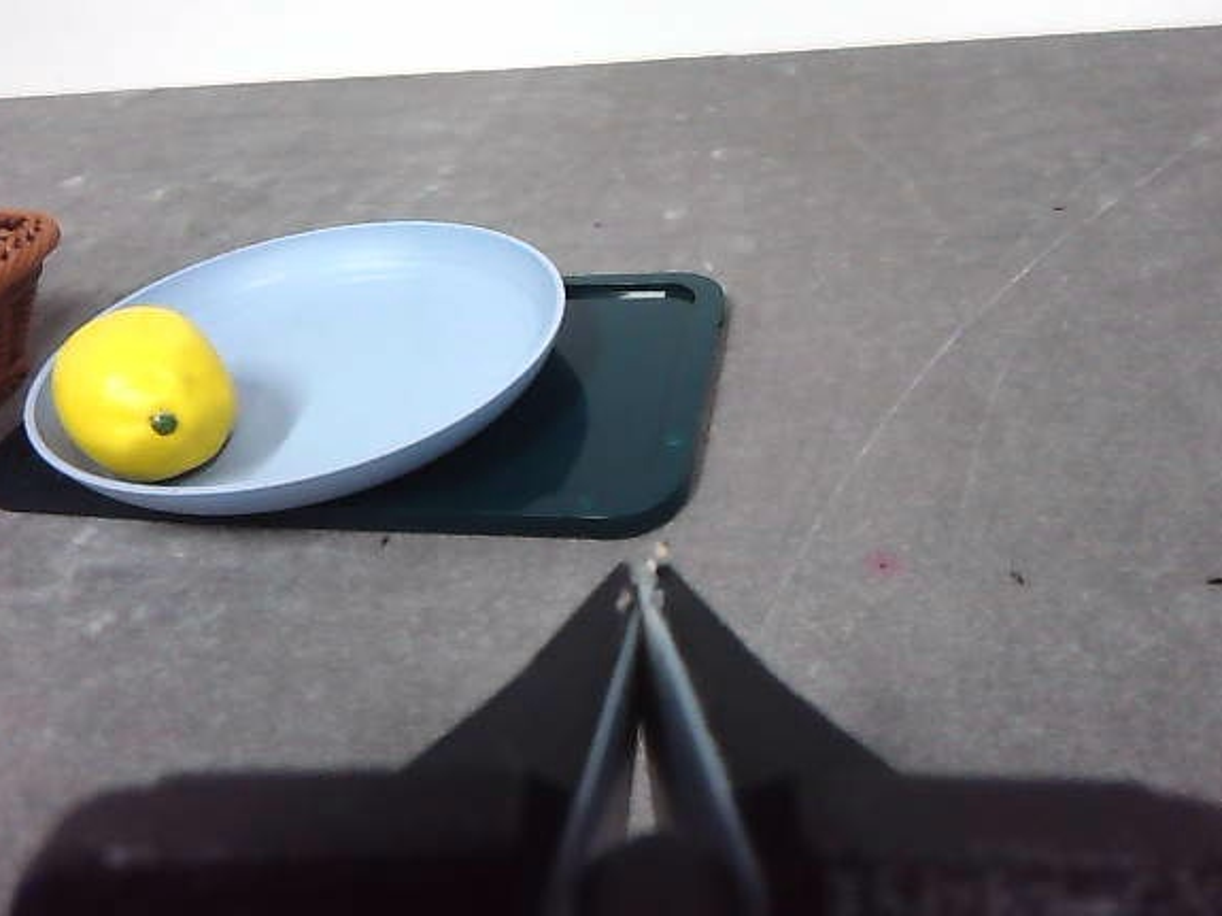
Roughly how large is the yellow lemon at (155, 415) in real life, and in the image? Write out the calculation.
Actual span ≈ 6.1 cm
Edge pixels: (97, 317), (188, 470)
Span in pixels = √((188 − 97)² + (470 − 317)²) = 178 px
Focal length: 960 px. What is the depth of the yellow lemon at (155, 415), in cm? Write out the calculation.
Distance = focal length × actual span / span in pixels = 960 × 6.1 / 178 = 32.9 cm
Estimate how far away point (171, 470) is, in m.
0.317
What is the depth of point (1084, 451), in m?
0.319
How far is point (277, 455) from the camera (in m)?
0.341
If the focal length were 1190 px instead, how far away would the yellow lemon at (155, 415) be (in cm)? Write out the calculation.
Distance = focal length × actual span / span in pixels = 1190 × 6.1 / 178 = 40.8 cm
